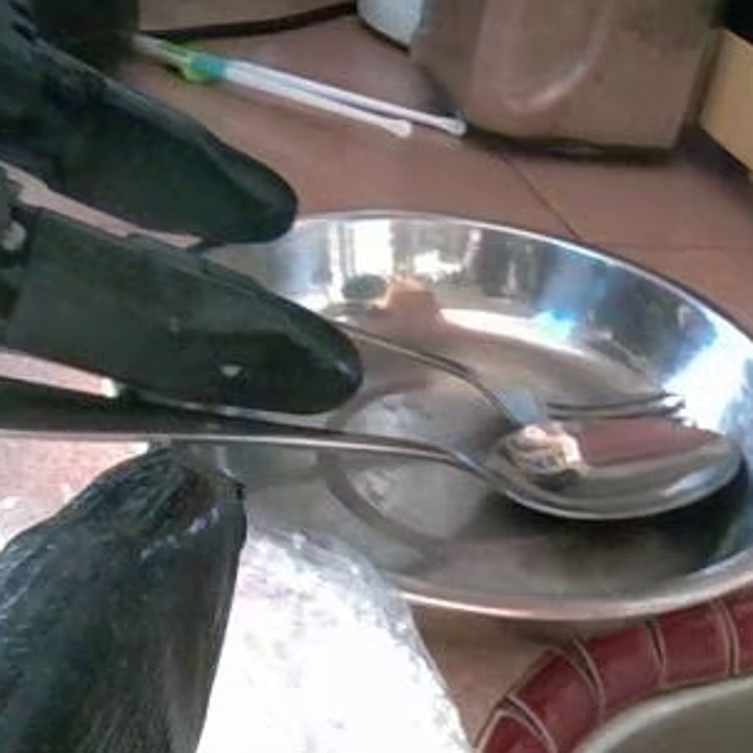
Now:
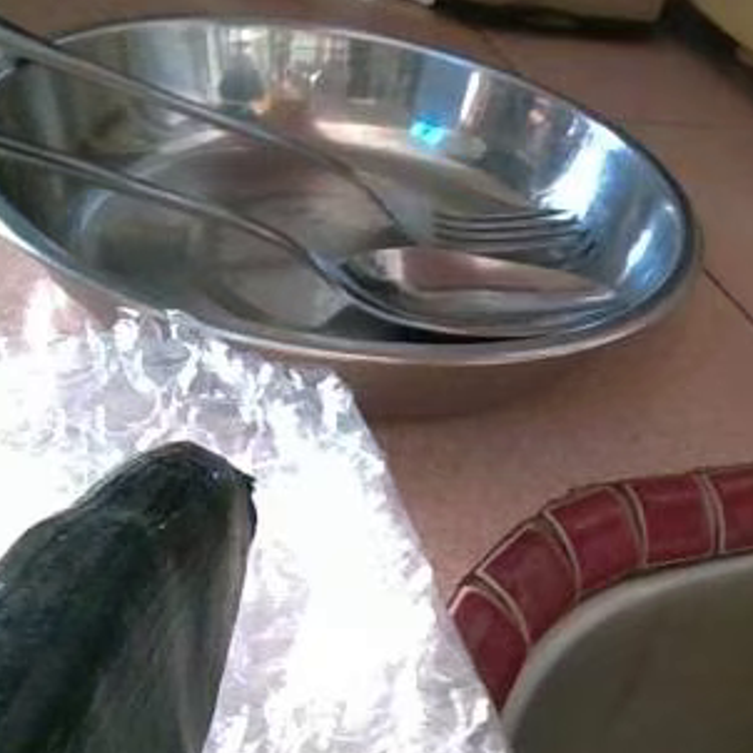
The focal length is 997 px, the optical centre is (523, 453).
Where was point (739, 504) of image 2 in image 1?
[752, 627]
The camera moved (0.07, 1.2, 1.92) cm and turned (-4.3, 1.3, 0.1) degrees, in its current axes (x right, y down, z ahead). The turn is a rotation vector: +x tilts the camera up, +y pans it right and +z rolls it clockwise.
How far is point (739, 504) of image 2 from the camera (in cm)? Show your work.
Same point in image 1: (752, 627)
Lens distortion: small
Without the rotation = (752, 627) rotated by (4.3, -1.3, -0.1) degrees = (726, 550)
Shift in y = 550 - 504 = 46 px
Pixels from centre = 550 - 453 = 97 px
Depth = (focal length · move down - pixels from centre · move ahead) / shift = (997 · 1.2 - 97 · 1.92) / 46 = (1196.4 - 186.24) / 46 = 1010.16 / 46 = 22.0 cm
